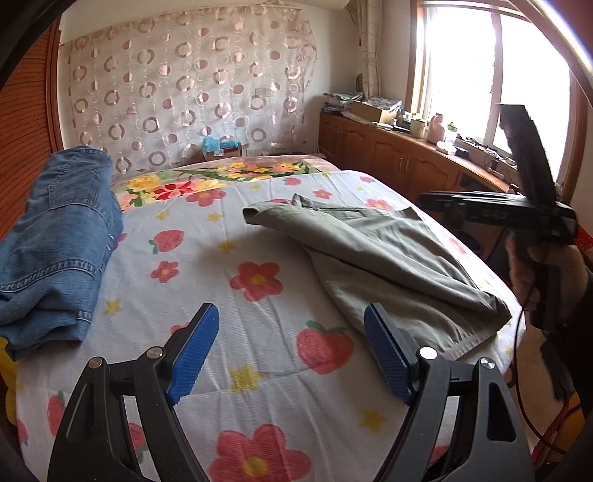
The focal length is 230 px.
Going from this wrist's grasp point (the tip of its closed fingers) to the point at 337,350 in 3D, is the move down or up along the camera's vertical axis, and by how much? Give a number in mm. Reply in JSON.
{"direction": "down", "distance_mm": 49}

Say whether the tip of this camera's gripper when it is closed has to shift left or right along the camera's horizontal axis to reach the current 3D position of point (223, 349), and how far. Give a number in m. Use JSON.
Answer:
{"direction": "left", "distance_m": 0.055}

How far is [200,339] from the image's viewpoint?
9.0cm

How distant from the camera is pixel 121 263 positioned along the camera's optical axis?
0.758 ft

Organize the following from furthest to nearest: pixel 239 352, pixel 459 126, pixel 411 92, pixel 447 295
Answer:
pixel 411 92, pixel 459 126, pixel 447 295, pixel 239 352

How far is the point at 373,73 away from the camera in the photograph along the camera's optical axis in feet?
4.96

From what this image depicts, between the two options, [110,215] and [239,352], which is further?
[110,215]

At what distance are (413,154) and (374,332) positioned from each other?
149.0 cm

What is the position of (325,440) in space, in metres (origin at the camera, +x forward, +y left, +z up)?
(0.116, -0.024, -0.133)

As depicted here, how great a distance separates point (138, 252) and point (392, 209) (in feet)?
1.32

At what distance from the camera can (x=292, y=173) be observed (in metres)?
1.18

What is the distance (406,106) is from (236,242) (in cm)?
197.6

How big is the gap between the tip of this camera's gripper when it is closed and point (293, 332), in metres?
0.07

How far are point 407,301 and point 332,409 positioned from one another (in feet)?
0.42

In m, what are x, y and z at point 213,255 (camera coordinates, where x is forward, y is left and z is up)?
(0.254, 0.089, -0.007)

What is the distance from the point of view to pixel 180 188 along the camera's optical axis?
1006 mm

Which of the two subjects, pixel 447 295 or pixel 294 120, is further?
pixel 294 120

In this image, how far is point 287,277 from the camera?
0.774 feet

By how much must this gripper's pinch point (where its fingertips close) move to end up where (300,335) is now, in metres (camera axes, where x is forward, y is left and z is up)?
(0.054, -0.008, -0.038)

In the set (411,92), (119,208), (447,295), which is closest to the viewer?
(447,295)

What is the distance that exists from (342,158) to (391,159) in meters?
0.58

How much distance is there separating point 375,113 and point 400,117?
0.787ft

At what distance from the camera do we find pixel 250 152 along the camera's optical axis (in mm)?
1938

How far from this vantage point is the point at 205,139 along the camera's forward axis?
5.631 feet

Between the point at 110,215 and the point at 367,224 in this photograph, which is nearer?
the point at 110,215

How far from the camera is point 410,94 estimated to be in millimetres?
1377

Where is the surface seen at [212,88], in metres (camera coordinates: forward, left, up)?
(1.464, 0.649, 1.327)
